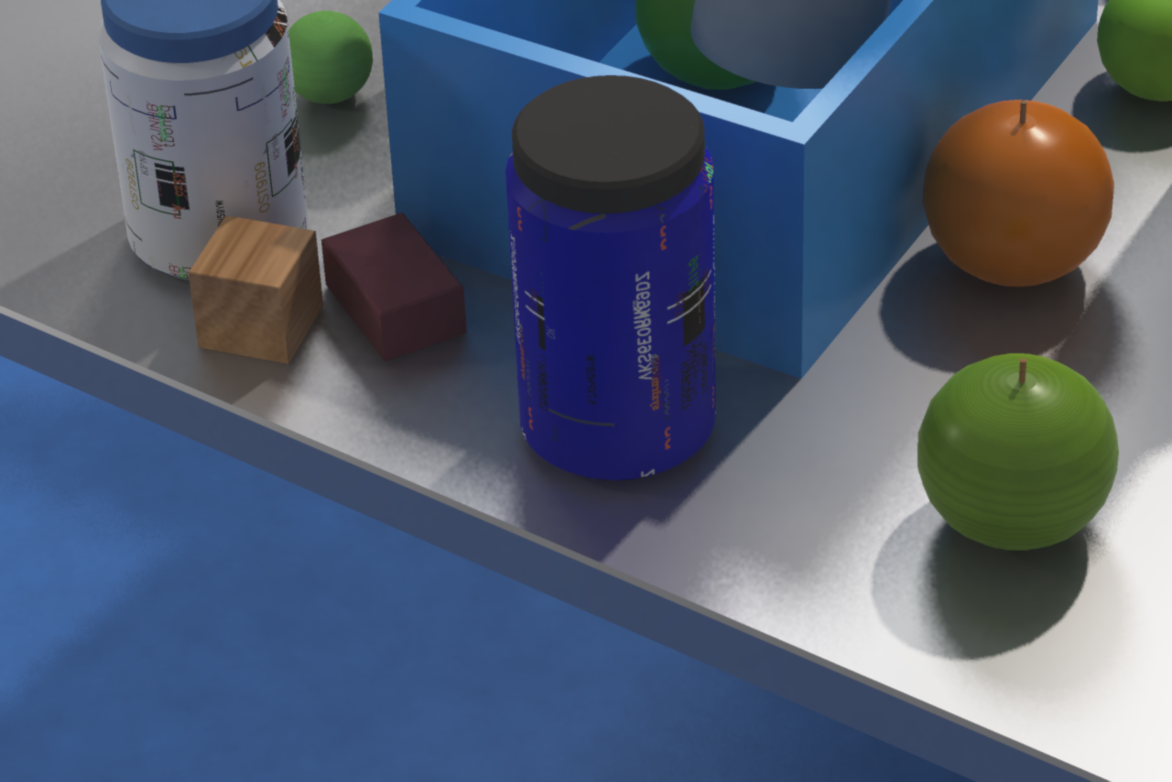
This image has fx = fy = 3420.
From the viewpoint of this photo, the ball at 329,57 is 1.56 metres away.
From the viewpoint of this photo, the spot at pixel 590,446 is 1.36 metres away.
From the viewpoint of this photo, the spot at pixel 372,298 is 1.43 metres away.
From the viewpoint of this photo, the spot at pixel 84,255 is 1.50 metres away.
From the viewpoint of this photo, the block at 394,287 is 1.44 metres away.
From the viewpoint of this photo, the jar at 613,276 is 1.30 metres away.
